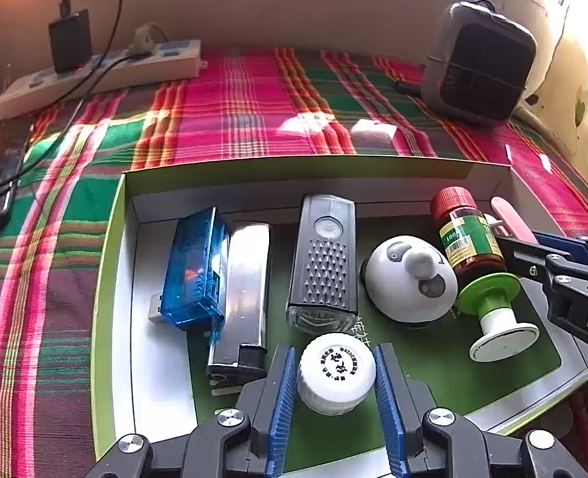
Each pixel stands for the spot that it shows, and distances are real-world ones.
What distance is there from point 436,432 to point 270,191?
0.14 meters

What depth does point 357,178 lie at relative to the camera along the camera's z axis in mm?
179

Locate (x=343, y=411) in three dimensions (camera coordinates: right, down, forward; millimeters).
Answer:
(17, 62, 108)

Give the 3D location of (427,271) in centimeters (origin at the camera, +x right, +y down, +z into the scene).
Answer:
(5.8, 1.4, 13.9)

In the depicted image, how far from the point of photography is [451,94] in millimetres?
301

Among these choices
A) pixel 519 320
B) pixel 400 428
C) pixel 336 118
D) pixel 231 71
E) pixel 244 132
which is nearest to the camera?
pixel 400 428

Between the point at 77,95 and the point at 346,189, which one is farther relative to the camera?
the point at 77,95

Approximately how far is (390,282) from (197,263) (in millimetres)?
83

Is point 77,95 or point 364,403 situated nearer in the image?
point 364,403

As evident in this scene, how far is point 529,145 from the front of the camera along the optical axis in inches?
13.21

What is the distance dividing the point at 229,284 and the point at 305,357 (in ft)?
0.16

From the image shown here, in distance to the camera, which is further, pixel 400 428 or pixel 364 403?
pixel 364 403

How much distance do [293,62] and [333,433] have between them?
39.6cm

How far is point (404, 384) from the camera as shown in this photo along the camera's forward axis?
87 mm

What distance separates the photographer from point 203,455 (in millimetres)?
62

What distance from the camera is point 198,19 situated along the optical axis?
1.222 ft

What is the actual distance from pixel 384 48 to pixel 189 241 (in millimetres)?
451

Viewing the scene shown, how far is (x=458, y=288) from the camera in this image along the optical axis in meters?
0.15

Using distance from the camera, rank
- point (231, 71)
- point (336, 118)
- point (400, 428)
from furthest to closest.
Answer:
point (231, 71) > point (336, 118) > point (400, 428)

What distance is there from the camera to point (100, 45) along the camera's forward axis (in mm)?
357

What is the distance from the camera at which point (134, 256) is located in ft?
0.50

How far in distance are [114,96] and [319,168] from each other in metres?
0.25

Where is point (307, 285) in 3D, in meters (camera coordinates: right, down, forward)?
(0.005, 0.018, 0.128)
